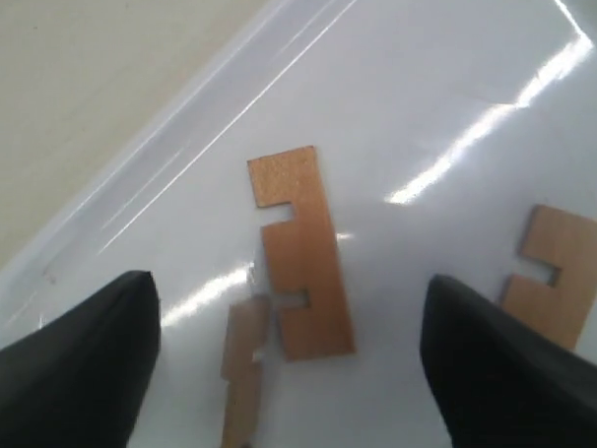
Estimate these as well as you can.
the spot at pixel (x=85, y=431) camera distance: 8.4 cm
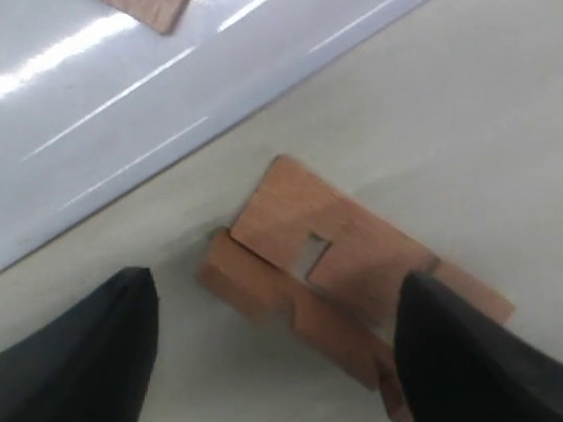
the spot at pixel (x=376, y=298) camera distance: 14.0 cm
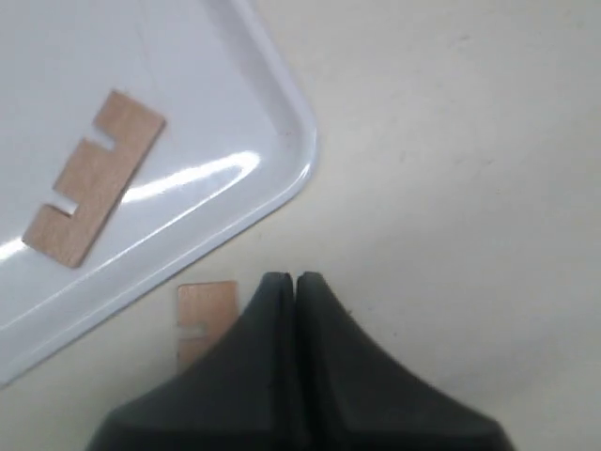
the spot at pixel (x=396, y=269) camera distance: 21.8 cm
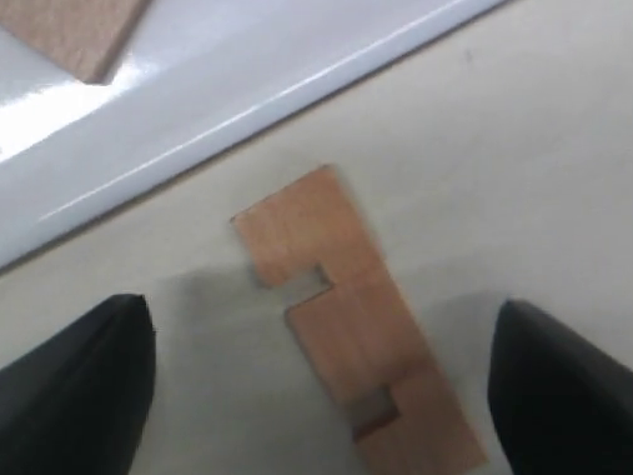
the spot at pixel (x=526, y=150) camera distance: 13.2 cm
